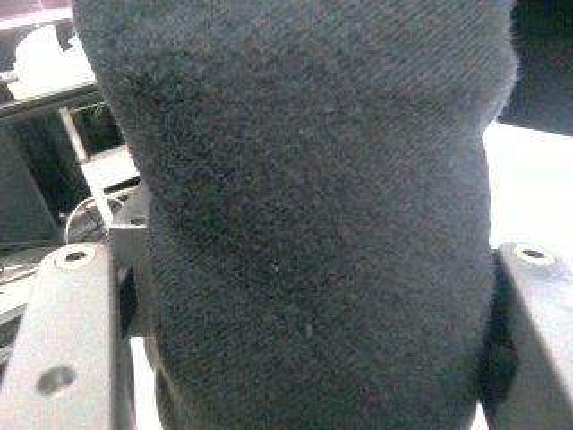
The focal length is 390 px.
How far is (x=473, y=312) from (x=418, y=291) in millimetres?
13

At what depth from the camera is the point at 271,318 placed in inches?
2.44

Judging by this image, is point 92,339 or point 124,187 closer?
point 92,339

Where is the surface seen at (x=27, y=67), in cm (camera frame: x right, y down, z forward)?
(-72.2, -41.2, 103.8)

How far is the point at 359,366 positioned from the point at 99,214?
5.800ft

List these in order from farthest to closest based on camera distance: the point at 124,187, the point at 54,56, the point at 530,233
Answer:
1. the point at 124,187
2. the point at 54,56
3. the point at 530,233

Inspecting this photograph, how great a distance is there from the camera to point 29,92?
1.057 m

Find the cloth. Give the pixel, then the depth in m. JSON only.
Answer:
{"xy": [316, 223], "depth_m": 0.057}

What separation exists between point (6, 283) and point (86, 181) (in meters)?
0.483

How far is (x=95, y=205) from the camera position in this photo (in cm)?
162.0

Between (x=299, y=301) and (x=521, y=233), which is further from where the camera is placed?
(x=521, y=233)

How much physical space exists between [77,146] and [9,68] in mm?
376

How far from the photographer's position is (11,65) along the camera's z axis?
1139mm

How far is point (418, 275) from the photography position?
62 mm

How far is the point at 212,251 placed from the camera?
0.198 feet

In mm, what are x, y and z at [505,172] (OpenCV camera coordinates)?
(263, -51, 481)

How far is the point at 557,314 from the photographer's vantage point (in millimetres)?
64

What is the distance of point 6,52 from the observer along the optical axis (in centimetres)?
112.9
